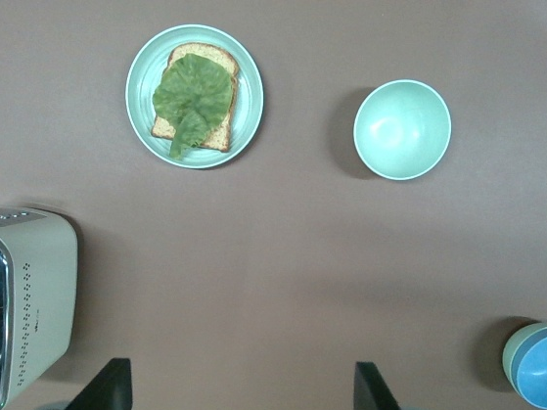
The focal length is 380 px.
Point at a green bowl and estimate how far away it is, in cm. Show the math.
Location: (402, 126)
Endpoints: (402, 80), (402, 179)
Size in pixels = 179 - 80 = 99 px
True size ≈ 13.6 cm
Distance = focal length × true size / size in pixels = 380 × 13.6 / 99 = 52.2 cm
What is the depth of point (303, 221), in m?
0.601
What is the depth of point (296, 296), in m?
0.621
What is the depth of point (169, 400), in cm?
65.6
